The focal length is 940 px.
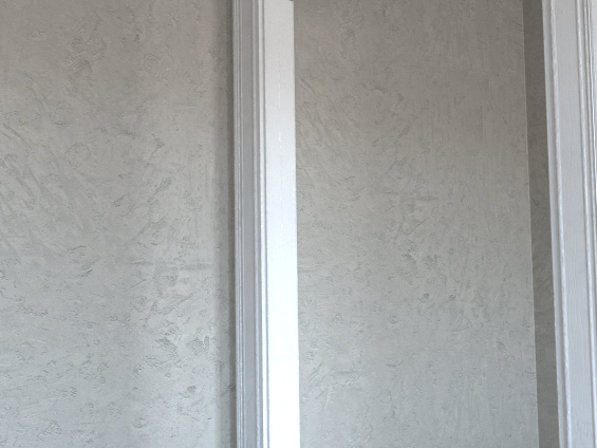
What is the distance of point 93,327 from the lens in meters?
4.00

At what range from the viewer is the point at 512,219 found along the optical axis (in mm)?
5895

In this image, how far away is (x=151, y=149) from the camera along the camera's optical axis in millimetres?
4250

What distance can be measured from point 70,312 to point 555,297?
201 cm

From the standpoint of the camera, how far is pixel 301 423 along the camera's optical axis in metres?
4.69

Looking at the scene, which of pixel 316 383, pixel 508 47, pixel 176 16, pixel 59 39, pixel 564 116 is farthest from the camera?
pixel 508 47

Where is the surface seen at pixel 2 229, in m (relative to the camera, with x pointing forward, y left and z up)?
(3.77, 1.20, -0.02)

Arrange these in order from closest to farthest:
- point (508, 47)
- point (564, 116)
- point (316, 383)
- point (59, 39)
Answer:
1. point (564, 116)
2. point (59, 39)
3. point (316, 383)
4. point (508, 47)

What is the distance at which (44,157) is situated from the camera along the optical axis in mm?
3914

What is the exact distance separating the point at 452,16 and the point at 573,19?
270 cm

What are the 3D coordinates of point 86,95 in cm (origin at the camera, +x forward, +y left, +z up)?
(406, 93, 56)

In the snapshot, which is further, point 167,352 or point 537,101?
point 537,101

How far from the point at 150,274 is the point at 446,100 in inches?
89.7

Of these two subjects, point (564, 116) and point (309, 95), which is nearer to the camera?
point (564, 116)

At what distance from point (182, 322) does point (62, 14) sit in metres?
1.47

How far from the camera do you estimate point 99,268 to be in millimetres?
4038

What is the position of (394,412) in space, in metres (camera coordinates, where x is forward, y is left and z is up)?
(5.11, -0.52, -1.03)

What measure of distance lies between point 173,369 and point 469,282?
2.10 m

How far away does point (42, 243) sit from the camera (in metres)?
3.88

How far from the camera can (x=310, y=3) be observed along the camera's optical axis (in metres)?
4.93

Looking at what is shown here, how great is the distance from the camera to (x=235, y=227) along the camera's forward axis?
4416 millimetres

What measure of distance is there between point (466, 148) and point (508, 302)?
39.2 inches
